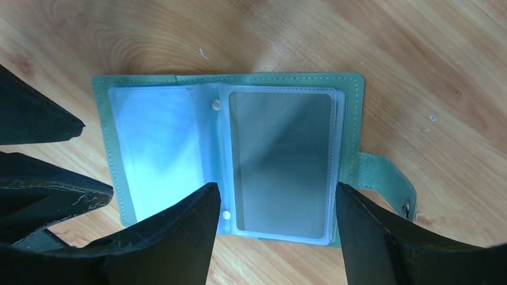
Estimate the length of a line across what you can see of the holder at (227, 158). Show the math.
Physical size ≈ 17.6 cm
Edges: (107, 160), (388, 160)
Size in the image = 388 − 107 = 281 px
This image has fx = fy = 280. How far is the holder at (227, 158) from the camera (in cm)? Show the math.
Distance = focal length × physical size ÷ size in the image = 280 × 17.6 ÷ 281 = 17.5 cm
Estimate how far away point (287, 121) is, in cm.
15.1
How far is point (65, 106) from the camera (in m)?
0.186
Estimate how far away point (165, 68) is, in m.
0.164
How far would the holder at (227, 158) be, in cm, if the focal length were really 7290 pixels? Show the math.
Distance = focal length × physical size ÷ size in the image = 7290 × 17.6 ÷ 281 = 456.6 cm
